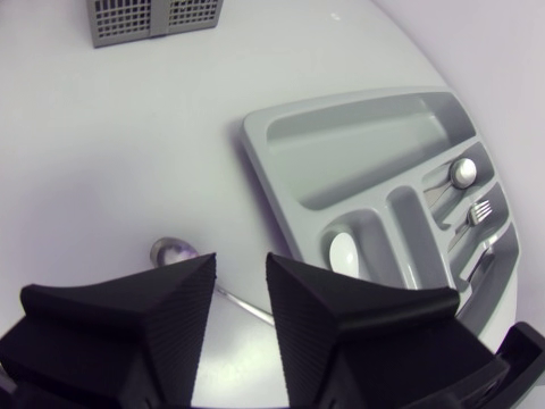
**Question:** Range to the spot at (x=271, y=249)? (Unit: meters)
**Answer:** Approximately 0.185 meters

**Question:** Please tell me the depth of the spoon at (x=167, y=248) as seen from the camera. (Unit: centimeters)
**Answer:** Approximately 15.0 centimeters

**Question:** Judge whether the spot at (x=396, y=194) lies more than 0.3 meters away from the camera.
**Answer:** Nope

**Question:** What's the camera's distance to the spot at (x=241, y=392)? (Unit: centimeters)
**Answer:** Approximately 14.3 centimeters

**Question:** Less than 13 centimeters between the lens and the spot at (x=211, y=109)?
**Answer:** Nope

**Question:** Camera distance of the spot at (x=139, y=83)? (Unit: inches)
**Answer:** Approximately 7.4 inches

